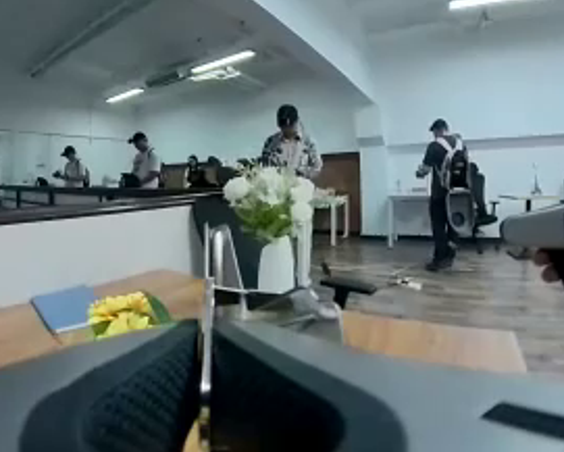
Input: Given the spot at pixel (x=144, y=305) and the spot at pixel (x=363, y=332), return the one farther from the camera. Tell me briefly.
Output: Probably the spot at pixel (x=363, y=332).
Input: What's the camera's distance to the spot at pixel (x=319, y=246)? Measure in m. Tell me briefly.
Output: Roughly 4.67m.
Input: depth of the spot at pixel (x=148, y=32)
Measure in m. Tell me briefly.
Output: Depth: 3.81m.
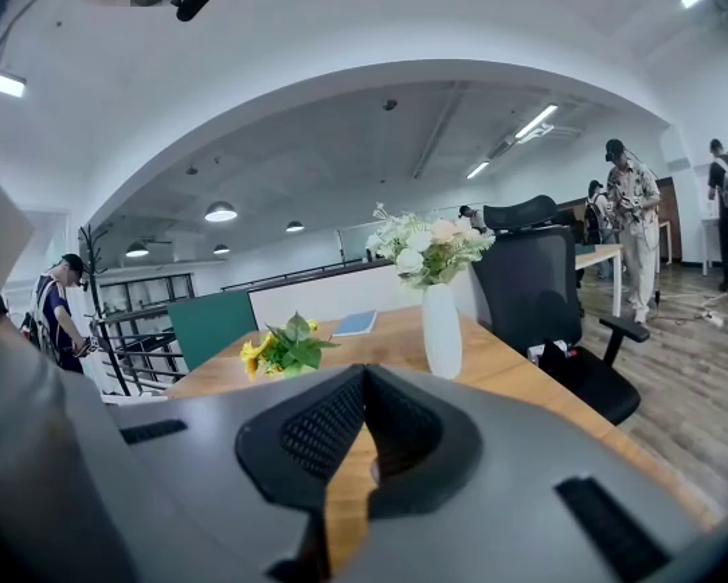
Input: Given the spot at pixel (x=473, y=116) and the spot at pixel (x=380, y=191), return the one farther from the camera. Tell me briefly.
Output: Probably the spot at pixel (x=380, y=191).
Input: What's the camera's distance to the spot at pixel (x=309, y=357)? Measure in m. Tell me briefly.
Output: Roughly 0.38m.
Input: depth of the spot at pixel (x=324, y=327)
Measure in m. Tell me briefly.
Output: Depth: 0.89m.
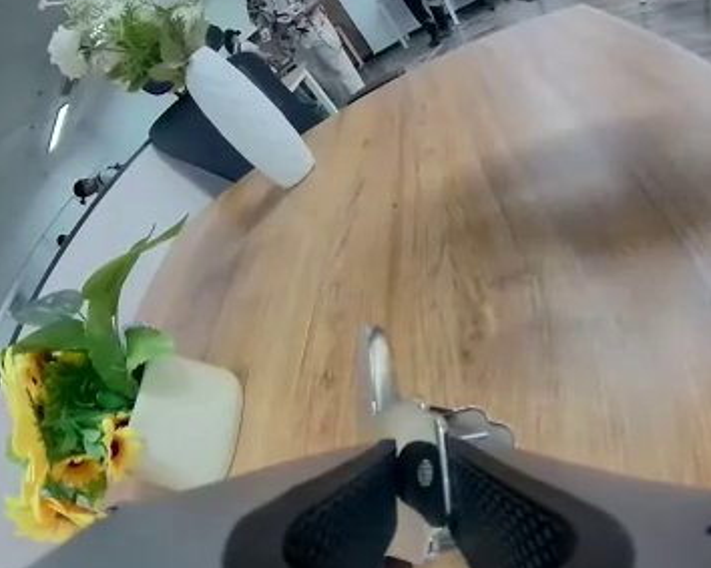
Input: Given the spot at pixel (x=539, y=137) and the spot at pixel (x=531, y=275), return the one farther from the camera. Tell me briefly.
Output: Probably the spot at pixel (x=539, y=137).
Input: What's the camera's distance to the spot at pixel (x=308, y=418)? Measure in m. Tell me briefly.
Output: Roughly 0.19m.
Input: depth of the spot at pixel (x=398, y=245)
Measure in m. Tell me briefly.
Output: Depth: 0.22m.
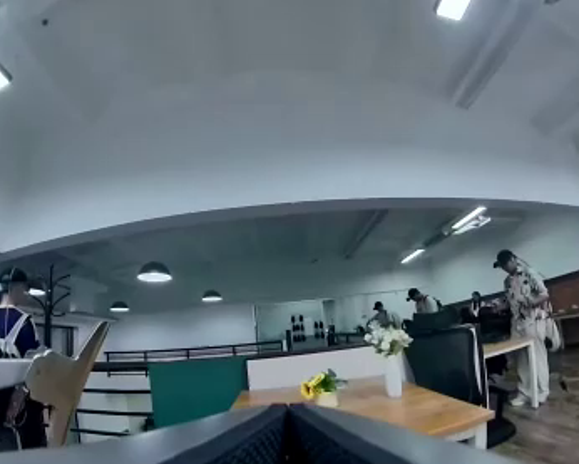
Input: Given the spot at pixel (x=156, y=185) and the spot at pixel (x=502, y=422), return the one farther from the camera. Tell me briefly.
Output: Probably the spot at pixel (x=156, y=185).
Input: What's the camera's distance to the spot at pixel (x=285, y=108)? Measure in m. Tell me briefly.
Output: Roughly 2.48m.
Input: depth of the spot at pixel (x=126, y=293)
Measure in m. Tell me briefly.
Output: Depth: 6.44m.
